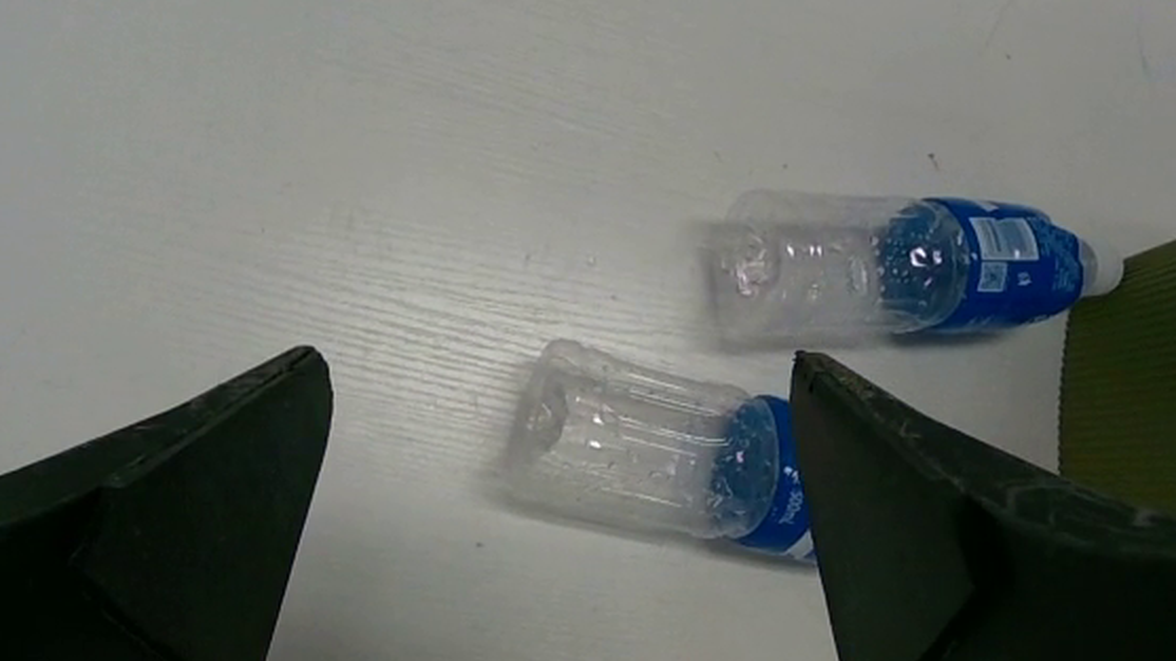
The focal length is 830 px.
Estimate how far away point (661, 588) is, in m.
0.359
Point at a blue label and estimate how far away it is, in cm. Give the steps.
Position in the image: (1027, 273)
Endpoints: (1004, 206), (1010, 326)
Apparent span = sqrt((1010 - 1004)^2 + (326 - 206)^2) = 120 px
Real span: about 5.5 cm
Depth = focal length * real span / apparent span = 830 * 5.5 / 120 = 38.0 cm
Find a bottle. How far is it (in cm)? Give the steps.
Position in the image: (623, 446)
Endpoints: (653, 531), (693, 380)
Apparent span = sqrt((693 - 653)^2 + (531 - 380)^2) = 156 px
Real span: about 6.9 cm
Depth = focal length * real span / apparent span = 830 * 6.9 / 156 = 36.7 cm
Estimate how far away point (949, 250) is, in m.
0.363
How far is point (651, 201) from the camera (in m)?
0.398
